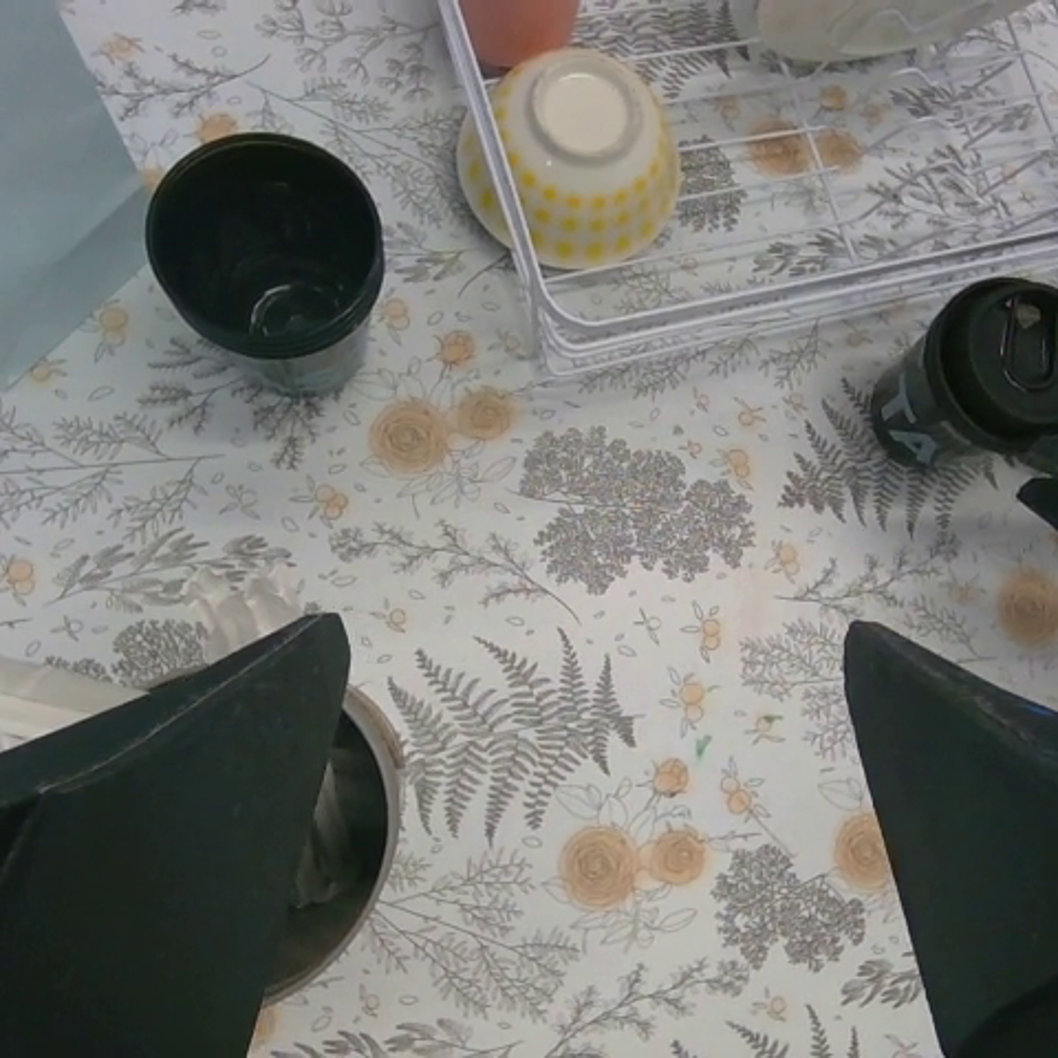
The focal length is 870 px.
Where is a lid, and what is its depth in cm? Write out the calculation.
Pixel: (1017, 358)
Edge pixels: (988, 284), (1044, 433)
Size in the image = sqrt((1044 - 988)^2 + (433 - 284)^2) = 159 px
True size: about 7.7 cm
Depth = focal length * true size / size in the image = 870 * 7.7 / 159 = 42.1 cm
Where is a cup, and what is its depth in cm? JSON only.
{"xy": [261, 225], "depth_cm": 38.8}
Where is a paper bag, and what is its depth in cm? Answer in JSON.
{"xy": [27, 186], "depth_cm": 33.9}
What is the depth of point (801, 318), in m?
0.507
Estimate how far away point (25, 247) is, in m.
0.360
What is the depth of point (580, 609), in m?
0.450
